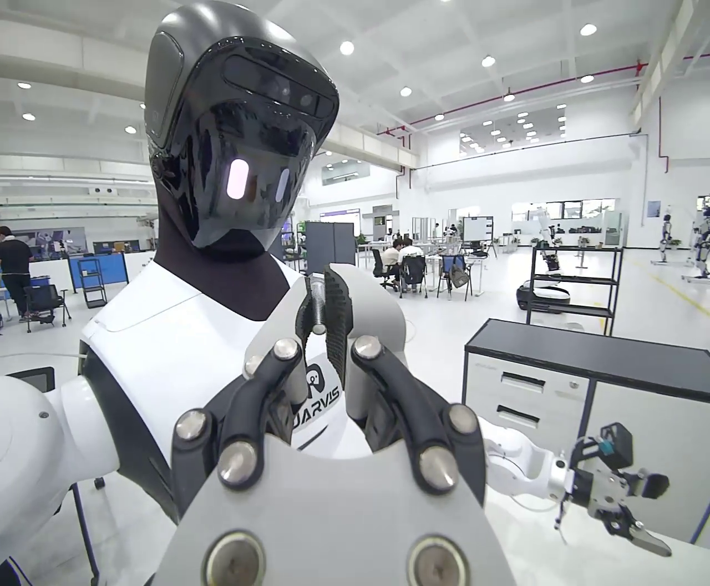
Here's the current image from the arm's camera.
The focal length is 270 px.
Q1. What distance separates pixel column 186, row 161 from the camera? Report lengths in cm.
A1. 23.5 centimeters.

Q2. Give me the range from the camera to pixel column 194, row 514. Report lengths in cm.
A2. 5.0 centimeters.

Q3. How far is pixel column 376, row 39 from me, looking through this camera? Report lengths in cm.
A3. 386.3 centimeters.

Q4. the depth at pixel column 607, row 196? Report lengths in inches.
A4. 187.0 inches.

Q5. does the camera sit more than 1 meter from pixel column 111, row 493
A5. Yes.

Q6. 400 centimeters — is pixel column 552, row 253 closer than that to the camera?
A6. Yes.

